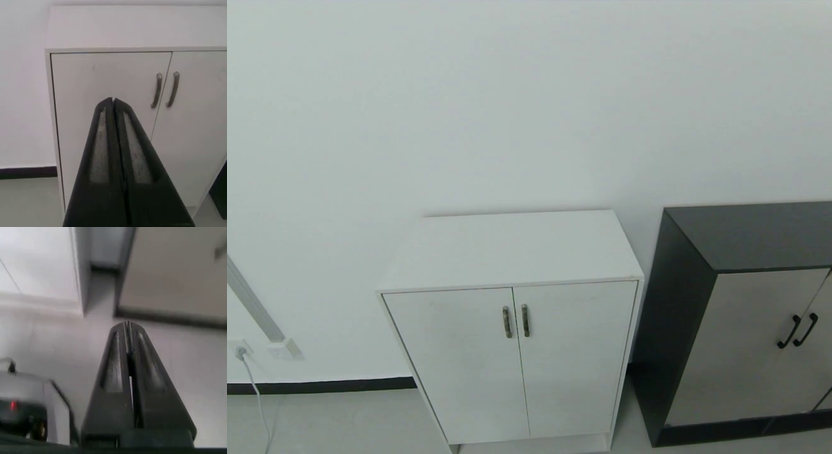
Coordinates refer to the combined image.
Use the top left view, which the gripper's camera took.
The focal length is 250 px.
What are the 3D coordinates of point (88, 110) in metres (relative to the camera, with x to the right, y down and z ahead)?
(-0.054, -0.006, 0.529)

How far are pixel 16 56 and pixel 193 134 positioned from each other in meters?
0.530

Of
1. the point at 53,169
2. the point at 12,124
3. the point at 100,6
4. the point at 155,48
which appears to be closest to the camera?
the point at 155,48

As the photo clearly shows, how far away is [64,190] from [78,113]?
28.6 cm

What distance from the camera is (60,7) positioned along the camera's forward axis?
62.6cm

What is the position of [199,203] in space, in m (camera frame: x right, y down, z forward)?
(0.292, 0.311, 0.881)

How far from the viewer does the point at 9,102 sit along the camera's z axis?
794 millimetres

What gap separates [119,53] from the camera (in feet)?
1.509

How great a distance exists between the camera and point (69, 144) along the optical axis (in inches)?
23.00

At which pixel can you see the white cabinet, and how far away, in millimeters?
(154, 99), 542 millimeters

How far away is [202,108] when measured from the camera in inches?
23.29

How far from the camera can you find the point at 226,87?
0.563m

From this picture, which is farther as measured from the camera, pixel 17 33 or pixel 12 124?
pixel 12 124

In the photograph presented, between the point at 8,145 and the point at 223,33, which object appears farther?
the point at 8,145

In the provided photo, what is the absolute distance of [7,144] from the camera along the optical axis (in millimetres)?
912

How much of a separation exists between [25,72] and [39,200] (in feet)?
1.736

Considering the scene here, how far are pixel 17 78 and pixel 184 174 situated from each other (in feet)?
1.911

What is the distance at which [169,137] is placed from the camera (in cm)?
63.8
